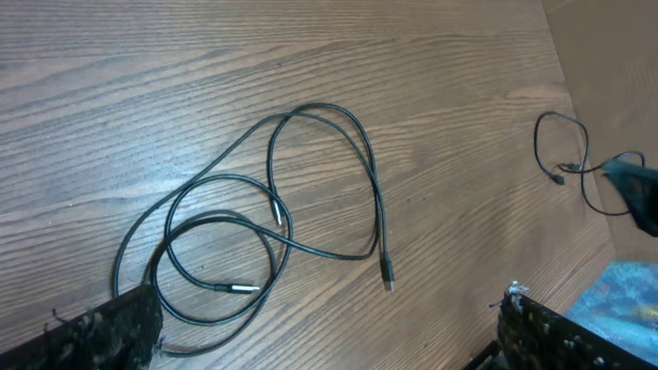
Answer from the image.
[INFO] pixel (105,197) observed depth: 30.4 cm
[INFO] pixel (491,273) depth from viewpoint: 55.3 cm
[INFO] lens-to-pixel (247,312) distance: 35.3 cm
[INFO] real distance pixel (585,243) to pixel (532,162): 23.9 cm
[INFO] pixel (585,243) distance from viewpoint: 72.6 cm
